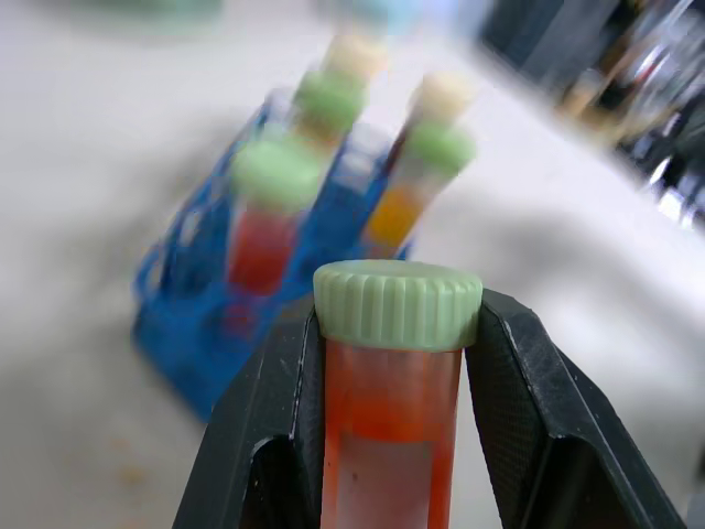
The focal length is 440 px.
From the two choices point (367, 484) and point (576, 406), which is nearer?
point (576, 406)

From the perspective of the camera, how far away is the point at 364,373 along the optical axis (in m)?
0.085

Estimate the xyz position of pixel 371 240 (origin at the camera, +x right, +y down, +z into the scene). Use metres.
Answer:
(0.011, -0.016, 0.260)

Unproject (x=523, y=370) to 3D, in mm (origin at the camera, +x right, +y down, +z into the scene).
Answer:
(27, 16, 68)

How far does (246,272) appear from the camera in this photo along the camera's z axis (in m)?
0.184

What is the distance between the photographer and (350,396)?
3.43 inches

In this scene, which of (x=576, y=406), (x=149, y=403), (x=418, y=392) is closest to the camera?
(x=576, y=406)

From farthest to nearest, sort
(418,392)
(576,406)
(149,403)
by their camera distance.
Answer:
1. (149,403)
2. (418,392)
3. (576,406)

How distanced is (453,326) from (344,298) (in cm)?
2.2

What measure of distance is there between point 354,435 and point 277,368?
0.091 ft

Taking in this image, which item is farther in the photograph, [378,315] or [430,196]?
[430,196]

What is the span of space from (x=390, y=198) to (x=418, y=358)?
6.52 inches

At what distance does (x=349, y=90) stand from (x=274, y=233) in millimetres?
116

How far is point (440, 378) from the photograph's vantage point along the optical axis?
8.6 cm

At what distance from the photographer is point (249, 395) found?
6.7cm

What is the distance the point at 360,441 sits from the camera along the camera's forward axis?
0.089 metres

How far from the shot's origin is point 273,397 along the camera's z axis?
0.066 m

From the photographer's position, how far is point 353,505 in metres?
0.092

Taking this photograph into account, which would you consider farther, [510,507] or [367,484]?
[367,484]

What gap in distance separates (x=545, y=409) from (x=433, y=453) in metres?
0.034

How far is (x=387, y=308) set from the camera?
0.265 feet

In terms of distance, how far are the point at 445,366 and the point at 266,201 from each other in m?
0.097

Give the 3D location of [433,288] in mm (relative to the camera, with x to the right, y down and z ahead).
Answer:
(15, 4, 80)
